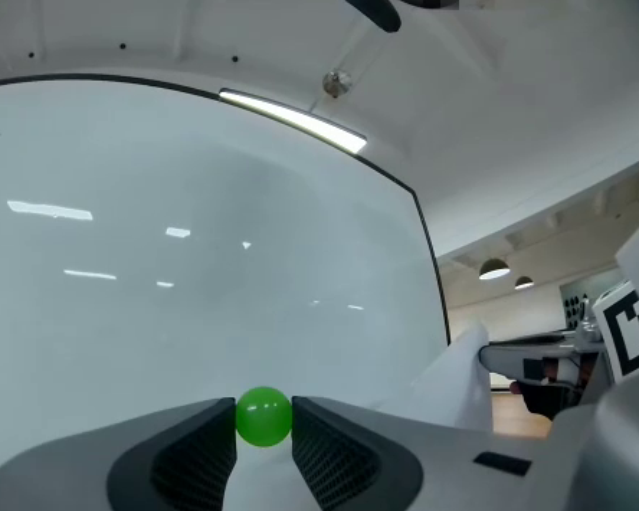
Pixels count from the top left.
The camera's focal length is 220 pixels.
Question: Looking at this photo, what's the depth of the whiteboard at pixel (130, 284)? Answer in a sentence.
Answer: From the viewpoint of this photo, the whiteboard at pixel (130, 284) is 0.152 m away.

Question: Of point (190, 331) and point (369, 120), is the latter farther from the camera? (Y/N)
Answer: Y

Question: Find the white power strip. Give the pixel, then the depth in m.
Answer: This photo doesn't show any white power strip.

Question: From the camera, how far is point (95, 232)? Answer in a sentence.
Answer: The distance between the camera and point (95, 232) comes out to 0.145 m.

